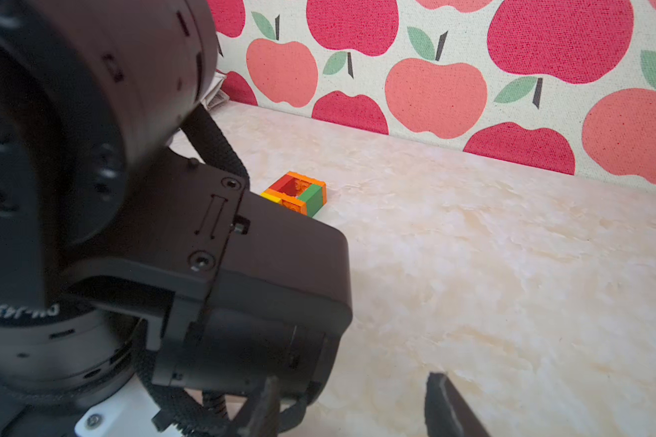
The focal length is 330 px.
| the green brick at (312, 196) offset left or right of the gripper | left: 2 inches |
| forward distance from fingertips along the approach axis to the green brick at (312, 196) | 14 inches |
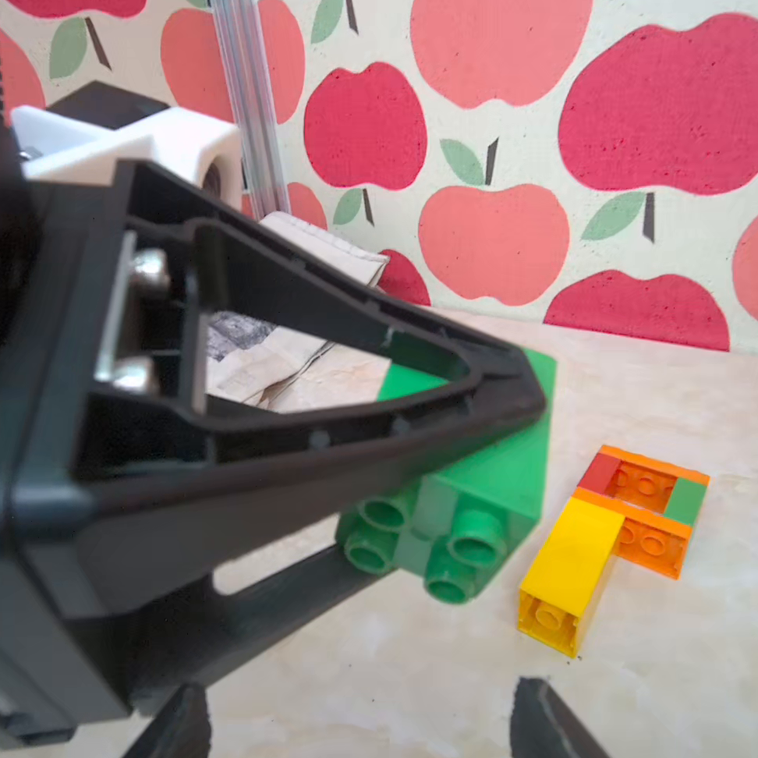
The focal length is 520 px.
| the green brick at (681, 511) offset left or right of the gripper | right: 7 inches |
| forward distance from fingertips along the approach axis to the green brick at (681, 511) | 7 inches |
